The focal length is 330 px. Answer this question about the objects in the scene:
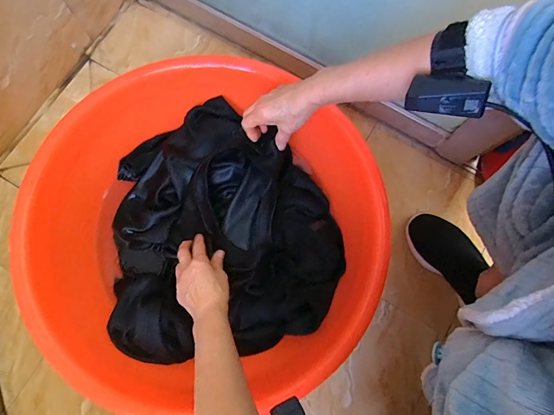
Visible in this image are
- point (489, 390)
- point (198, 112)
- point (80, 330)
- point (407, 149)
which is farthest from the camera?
point (407, 149)

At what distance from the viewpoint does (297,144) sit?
0.614 metres

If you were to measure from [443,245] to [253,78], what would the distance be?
0.459 m

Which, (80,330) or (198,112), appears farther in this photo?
(198,112)

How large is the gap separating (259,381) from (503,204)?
1.335 feet

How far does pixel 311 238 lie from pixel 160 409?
1.050 feet

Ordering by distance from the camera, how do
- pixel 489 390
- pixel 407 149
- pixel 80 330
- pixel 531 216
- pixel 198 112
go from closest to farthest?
pixel 489 390 → pixel 531 216 → pixel 80 330 → pixel 198 112 → pixel 407 149

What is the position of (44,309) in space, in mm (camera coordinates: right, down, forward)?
(-320, 141, 458)

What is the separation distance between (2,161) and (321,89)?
26.01 inches

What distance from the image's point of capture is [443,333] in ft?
2.054

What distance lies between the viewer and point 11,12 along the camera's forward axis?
54.9cm

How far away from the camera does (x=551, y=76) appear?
9.57 inches

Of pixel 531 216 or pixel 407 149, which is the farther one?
pixel 407 149

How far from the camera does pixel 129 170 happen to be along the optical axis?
0.615 m

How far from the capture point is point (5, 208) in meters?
0.648

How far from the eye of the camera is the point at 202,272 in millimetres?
455

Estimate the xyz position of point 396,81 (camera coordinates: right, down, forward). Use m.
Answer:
(0.131, -0.138, 0.366)

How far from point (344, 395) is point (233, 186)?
420 millimetres

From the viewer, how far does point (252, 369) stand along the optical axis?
53.9cm

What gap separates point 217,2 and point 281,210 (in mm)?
412

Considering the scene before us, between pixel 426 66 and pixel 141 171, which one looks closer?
pixel 426 66

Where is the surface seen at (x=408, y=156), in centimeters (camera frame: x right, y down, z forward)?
(27.3, -10.5, 69.5)

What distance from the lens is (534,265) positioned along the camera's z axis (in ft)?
0.925
